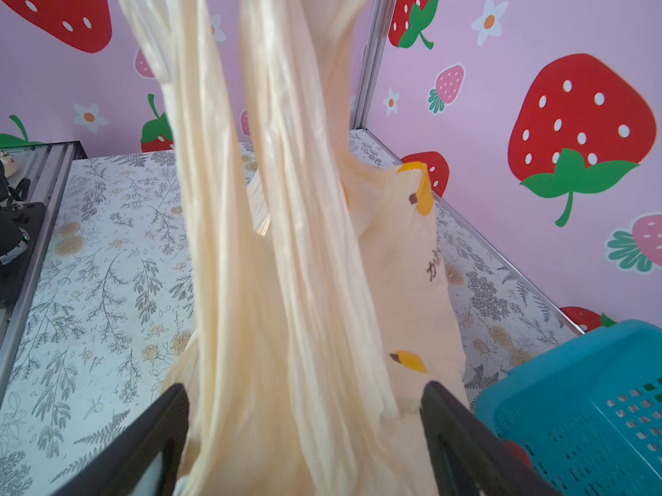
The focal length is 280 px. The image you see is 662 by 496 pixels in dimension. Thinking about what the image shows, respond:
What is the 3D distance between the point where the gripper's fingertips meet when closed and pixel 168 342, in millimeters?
312

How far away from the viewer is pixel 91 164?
0.53 metres

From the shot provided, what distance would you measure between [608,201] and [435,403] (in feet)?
1.61

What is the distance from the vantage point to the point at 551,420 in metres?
0.35

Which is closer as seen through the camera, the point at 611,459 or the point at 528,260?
the point at 611,459

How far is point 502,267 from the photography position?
1.694ft

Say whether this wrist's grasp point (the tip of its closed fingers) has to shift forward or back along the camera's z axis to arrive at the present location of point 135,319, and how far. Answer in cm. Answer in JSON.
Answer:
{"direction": "forward", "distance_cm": 24.7}

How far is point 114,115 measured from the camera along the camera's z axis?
568 mm

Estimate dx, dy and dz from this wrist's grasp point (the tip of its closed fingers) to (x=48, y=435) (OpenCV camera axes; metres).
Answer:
(-0.271, 0.127, 0.158)

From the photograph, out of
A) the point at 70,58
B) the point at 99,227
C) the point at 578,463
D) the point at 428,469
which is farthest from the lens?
the point at 70,58

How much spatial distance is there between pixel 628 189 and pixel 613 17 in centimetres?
20.3

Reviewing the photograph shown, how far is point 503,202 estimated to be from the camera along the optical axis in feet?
1.79

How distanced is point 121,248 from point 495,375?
22.06 inches

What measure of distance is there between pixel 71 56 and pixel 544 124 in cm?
84.5

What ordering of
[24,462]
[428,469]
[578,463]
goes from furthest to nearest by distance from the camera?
[578,463]
[24,462]
[428,469]

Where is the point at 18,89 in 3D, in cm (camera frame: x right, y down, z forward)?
(-60.4, -28.7, 47.3)

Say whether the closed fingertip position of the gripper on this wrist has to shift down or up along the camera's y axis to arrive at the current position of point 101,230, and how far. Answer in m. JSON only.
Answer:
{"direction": "up", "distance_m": 0.076}

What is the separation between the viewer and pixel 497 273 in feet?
1.65

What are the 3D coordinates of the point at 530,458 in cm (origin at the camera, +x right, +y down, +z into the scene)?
(20.8, 20.9, 32.1)

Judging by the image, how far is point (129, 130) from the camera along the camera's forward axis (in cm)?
60.0

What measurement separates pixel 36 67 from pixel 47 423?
1.950ft

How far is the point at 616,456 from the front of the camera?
34.1 centimetres

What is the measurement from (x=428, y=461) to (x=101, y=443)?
31.3cm

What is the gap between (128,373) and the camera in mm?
301

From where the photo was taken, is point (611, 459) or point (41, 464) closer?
point (41, 464)

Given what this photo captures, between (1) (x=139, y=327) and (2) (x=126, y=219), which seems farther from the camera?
(2) (x=126, y=219)

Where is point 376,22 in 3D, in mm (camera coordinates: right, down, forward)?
(109, -521, 686)
